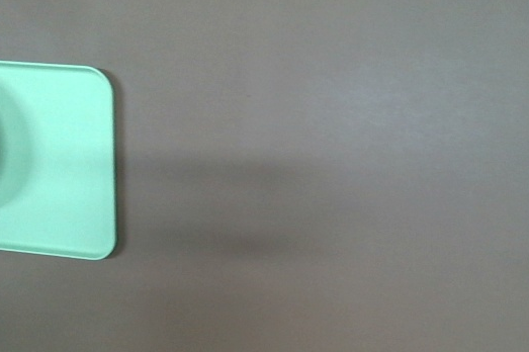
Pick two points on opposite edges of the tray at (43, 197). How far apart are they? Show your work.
True size ≈ 26.6 cm
Edges: (35, 64), (35, 253)
Apparent size = 253 - 64 = 189 px
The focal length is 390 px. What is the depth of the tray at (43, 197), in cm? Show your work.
Distance = focal length * true size / apparent size = 390 * 26.6 / 189 = 54.9 cm
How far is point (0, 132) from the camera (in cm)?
54.4
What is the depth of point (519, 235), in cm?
49.5
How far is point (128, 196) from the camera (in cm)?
54.6
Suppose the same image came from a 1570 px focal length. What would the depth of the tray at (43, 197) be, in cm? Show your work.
Distance = focal length * true size / apparent size = 1570 * 26.6 / 189 = 221.0 cm
